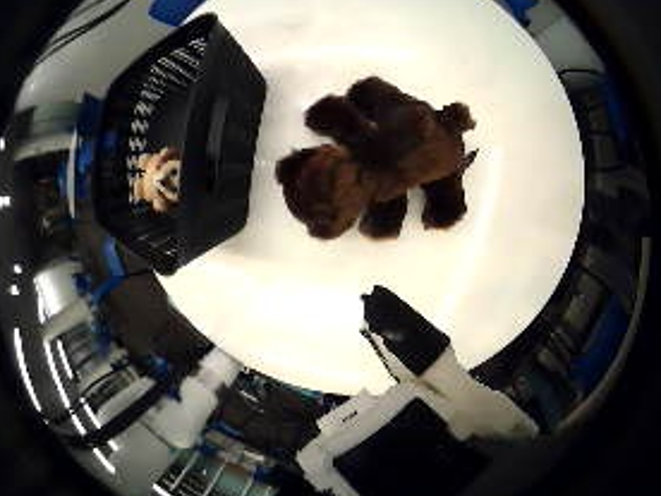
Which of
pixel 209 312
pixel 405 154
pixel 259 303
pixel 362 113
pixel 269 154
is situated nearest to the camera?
pixel 405 154

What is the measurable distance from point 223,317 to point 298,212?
0.32 metres

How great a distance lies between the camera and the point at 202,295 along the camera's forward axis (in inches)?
13.17

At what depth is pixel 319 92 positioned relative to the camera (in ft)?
0.62

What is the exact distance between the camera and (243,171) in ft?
0.68

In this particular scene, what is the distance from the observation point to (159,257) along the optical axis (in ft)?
0.53

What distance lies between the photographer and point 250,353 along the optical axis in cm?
36.2

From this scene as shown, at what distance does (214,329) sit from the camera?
1.190ft

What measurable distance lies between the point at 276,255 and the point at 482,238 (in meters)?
0.30

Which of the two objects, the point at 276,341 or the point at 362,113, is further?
the point at 276,341

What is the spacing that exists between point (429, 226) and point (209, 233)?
254 mm

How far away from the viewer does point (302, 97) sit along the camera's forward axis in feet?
0.63

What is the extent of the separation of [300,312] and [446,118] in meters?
0.32

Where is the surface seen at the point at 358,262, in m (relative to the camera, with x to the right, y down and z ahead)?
(0.038, 0.020, 0.251)

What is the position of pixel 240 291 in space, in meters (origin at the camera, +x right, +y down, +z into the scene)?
(-0.163, 0.082, 0.307)

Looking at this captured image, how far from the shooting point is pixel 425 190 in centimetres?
19.4

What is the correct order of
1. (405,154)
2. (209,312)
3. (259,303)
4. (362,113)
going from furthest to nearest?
(209,312)
(259,303)
(362,113)
(405,154)

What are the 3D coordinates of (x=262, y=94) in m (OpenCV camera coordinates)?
(-0.091, -0.210, 0.185)

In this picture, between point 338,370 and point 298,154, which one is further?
point 338,370

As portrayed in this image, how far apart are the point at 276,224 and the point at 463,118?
0.823 ft

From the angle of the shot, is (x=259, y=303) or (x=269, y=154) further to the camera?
(x=259, y=303)

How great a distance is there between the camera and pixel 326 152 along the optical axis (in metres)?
0.14

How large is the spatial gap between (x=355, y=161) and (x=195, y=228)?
0.528 ft
